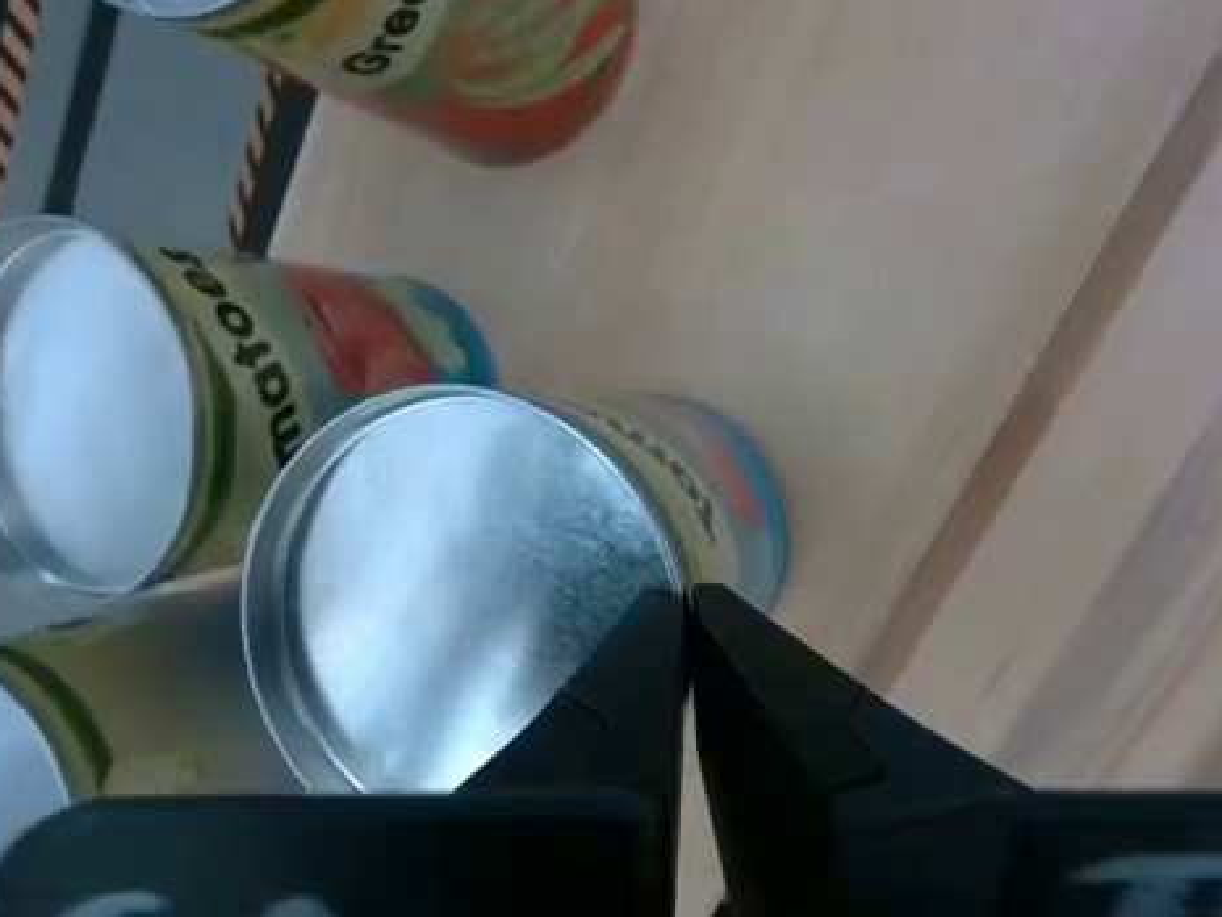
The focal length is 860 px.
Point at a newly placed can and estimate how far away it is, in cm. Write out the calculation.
Location: (143, 366)
Endpoints: (171, 576), (226, 255)
Apparent size = sqrt((226 - 171)^2 + (576 - 255)^2) = 326 px
Physical size: about 5.8 cm
Depth = focal length * physical size / apparent size = 860 * 5.8 / 326 = 15.3 cm
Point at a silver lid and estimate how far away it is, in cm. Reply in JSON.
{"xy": [458, 550], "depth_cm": 12.5}
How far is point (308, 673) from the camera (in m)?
0.135
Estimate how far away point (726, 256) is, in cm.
19.6
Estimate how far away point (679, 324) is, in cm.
20.2
